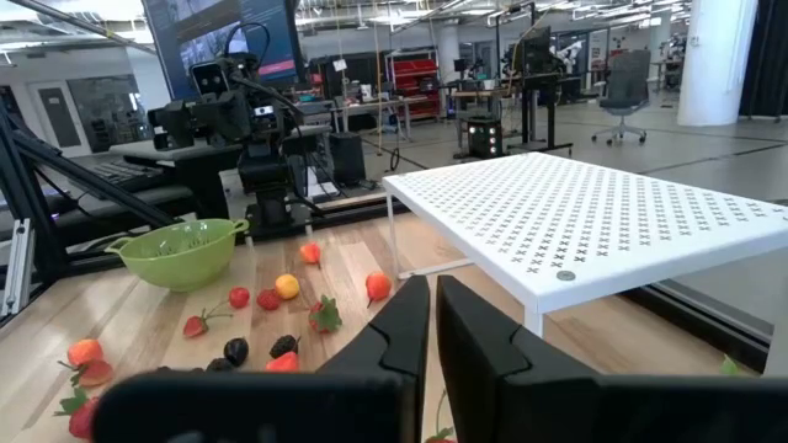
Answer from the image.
**If the end effector should aim straight at the dark berry at [237, 348], what in-plane move is needed? Answer in a sentence.**
The gripper is lined up with the dark berry at [237, 348] once it moves 16.5 centimetres to the left and 19.5 centimetres down.

**Relative move from jaws to the strawberry at [239, 293]? Answer in a sentence.**
The fingertips will meet the strawberry at [239, 293] after a gripper-frame move of 20.5 centimetres to the left, 20.1 centimetres down and 34.0 centimetres forward.

**can u tell if the white perforated stand at [575, 229] is left or right of gripper
Answer in a sentence.**
Measured against the claw, the white perforated stand at [575, 229] lies right.

